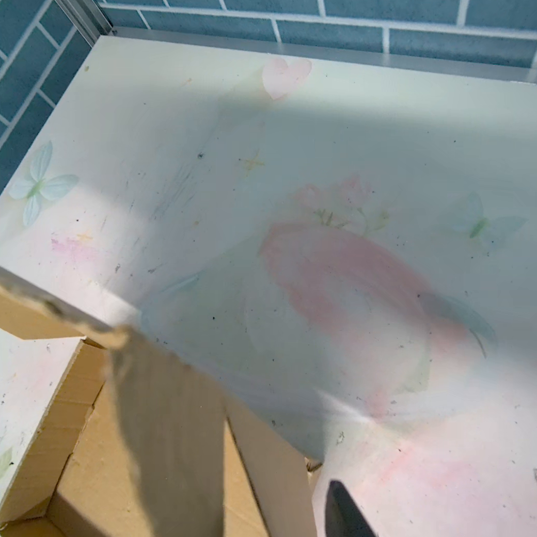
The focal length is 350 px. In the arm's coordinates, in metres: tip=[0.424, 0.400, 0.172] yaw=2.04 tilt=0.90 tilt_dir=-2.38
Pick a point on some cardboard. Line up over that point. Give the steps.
Cardboard: at (182, 495)
Spot straight below the gripper: (334, 470)
Error right in the image ~ -0.009 m
Error up in the image ~ 0.004 m
Image right, in the arm's axes = (cos(yaw), sin(yaw)) = (cos(2.04), sin(2.04)) = (-0.452, 0.892)
Image up, in the arm's axes = (-sin(yaw), cos(yaw)) = (-0.892, -0.452)
Move = error right * image right + error up * image up = -0.009 * (-0.452, 0.892) + 0.004 * (-0.892, -0.452) = (0.000, -0.010) m
Target = tip + move = (0.424, 0.400) + (0.000, -0.010) = (0.424, 0.390) m
Length of the move = sqrt(0.000**2 + (-0.010)**2) = 0.010 m
Already lined up (within 0.02 m)? 0.010 < 0.02, so yes
